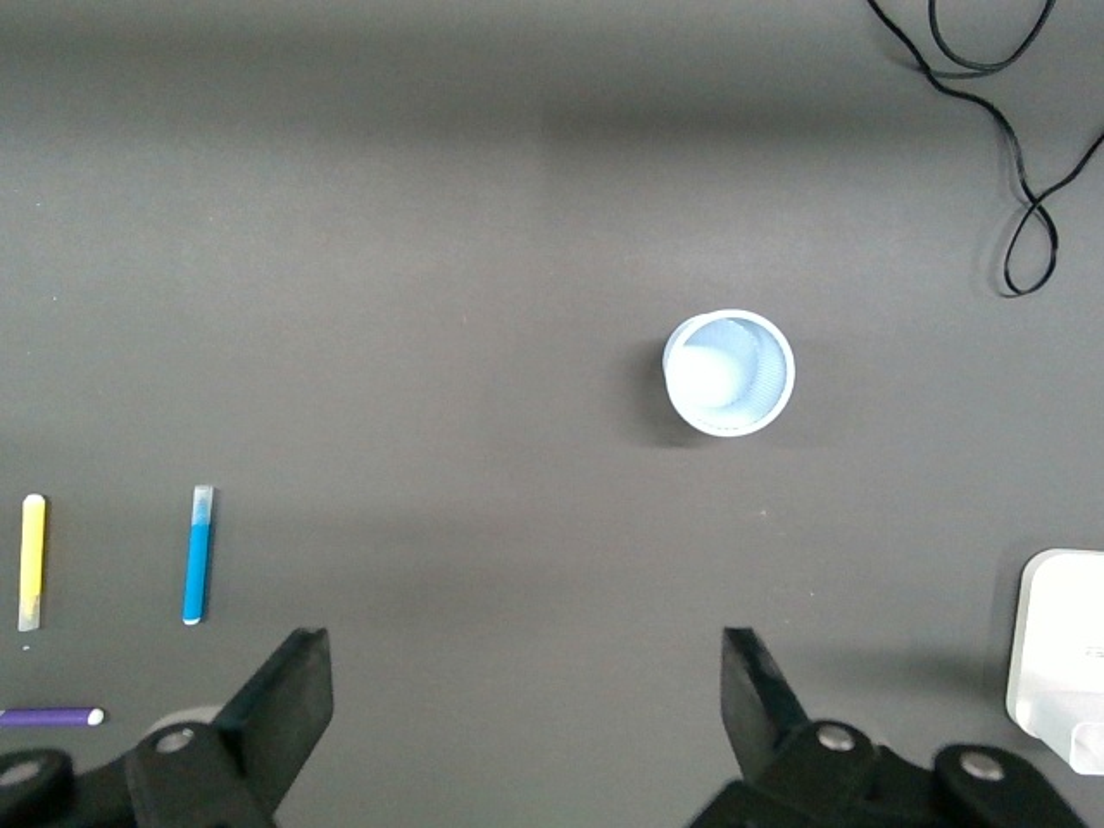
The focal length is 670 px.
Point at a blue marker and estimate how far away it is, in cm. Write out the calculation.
Position in the image: (199, 554)
Opposite edges: (191, 625), (205, 484)
Apparent span = √((205 − 191)² + (625 − 484)²) = 142 px
Physical span ≈ 13.5 cm
Depth = focal length × physical span / apparent span = 670 × 13.5 / 142 = 63.7 cm
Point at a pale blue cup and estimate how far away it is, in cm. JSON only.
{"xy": [730, 373], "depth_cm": 56.5}
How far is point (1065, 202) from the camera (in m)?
0.535
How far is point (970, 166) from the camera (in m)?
0.536
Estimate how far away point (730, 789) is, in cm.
8.7
